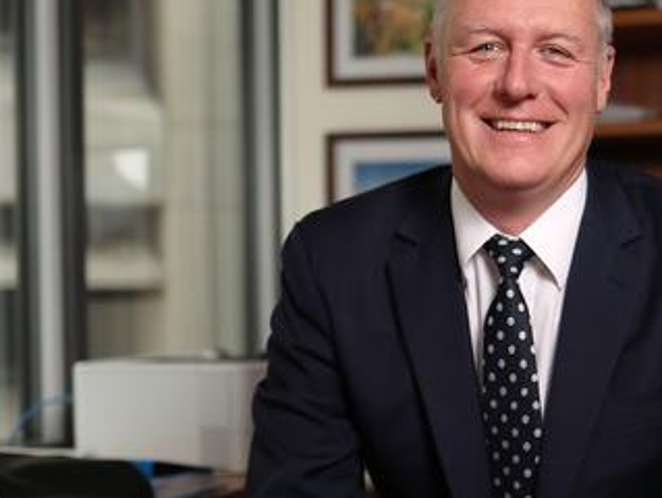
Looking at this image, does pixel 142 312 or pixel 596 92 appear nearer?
pixel 596 92

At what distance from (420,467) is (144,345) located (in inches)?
82.4

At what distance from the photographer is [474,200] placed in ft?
6.62

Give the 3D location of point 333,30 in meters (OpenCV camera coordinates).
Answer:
(0.01, -0.60, 4.35)

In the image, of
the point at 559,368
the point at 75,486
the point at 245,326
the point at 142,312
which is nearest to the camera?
the point at 559,368

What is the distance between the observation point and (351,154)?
14.1ft

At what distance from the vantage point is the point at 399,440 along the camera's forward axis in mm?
1903

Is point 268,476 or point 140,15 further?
point 140,15

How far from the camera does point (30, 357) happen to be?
11.3 feet

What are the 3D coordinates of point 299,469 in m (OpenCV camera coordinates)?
(-0.04, 0.27, 1.86)

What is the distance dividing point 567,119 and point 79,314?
183 cm

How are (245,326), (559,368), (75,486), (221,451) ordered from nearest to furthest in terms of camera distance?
(559,368) < (75,486) < (221,451) < (245,326)

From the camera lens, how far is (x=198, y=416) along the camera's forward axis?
3.07 metres

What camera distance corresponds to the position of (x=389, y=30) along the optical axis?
431cm

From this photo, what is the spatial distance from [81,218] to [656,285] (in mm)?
1908

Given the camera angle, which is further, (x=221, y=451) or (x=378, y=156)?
(x=378, y=156)

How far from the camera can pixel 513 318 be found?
1881 mm

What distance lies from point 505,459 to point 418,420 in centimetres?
12

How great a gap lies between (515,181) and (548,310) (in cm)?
17

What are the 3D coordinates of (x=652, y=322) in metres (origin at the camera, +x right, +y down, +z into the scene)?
(0.39, 0.09, 1.86)

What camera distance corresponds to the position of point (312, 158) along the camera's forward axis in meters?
4.35

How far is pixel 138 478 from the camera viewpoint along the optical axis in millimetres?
2568

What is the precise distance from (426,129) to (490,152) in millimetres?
2321
